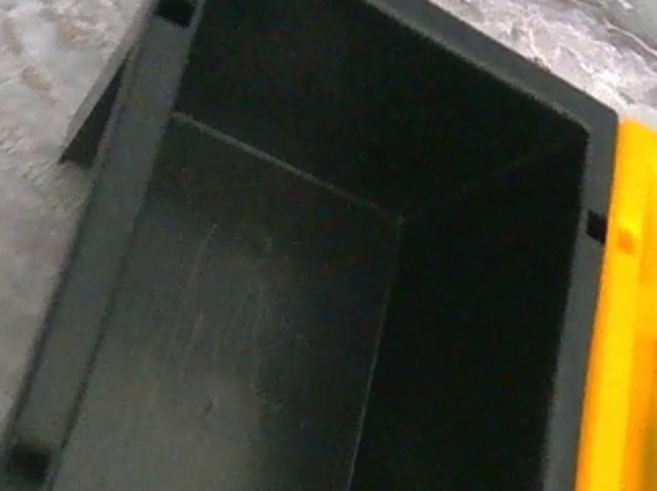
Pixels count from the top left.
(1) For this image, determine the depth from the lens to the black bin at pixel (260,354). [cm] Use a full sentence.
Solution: The black bin at pixel (260,354) is at a depth of 22.9 cm.
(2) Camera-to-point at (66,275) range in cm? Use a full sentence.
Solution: The z-distance from the camera to the point at (66,275) is 13.1 cm.
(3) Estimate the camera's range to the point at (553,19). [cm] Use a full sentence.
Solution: The point at (553,19) has a depth from the camera of 33.9 cm.
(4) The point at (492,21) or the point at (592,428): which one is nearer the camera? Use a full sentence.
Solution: In the comparison between the point at (492,21) and the point at (592,428), the closer to the camera is the point at (592,428).
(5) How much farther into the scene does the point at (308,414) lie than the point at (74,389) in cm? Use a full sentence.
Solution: Along the viewing axis, the point at (308,414) lies beyond the point at (74,389) by 10.6 cm.
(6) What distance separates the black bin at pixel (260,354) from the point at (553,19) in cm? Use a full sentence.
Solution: The distance separating the black bin at pixel (260,354) and the point at (553,19) is roughly 19.5 cm.
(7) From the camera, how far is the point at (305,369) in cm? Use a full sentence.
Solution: Looking through the camera, the point at (305,369) is about 23.5 cm away.
